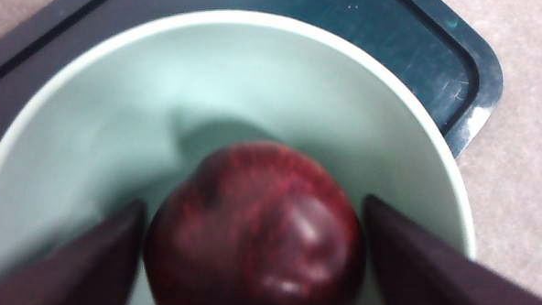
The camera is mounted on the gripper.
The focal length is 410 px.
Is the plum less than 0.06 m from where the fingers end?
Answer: Yep.
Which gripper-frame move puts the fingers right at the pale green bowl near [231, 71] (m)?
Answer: Left by 0.01 m, up by 0.03 m, forward by 0.03 m.
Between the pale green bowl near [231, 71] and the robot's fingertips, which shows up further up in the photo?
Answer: The pale green bowl near [231, 71].
